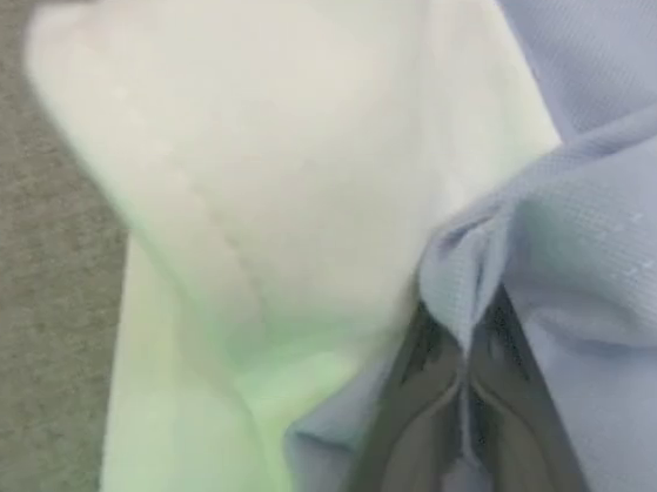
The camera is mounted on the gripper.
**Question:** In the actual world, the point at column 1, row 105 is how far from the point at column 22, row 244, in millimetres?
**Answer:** 27 millimetres

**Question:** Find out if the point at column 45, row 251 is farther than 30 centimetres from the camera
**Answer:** no

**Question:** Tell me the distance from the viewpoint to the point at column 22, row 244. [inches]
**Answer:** 4.1 inches

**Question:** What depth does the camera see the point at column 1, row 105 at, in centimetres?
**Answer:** 11.2 centimetres

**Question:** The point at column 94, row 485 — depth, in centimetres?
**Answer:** 9.4 centimetres

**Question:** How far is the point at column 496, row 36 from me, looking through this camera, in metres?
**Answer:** 0.115 metres

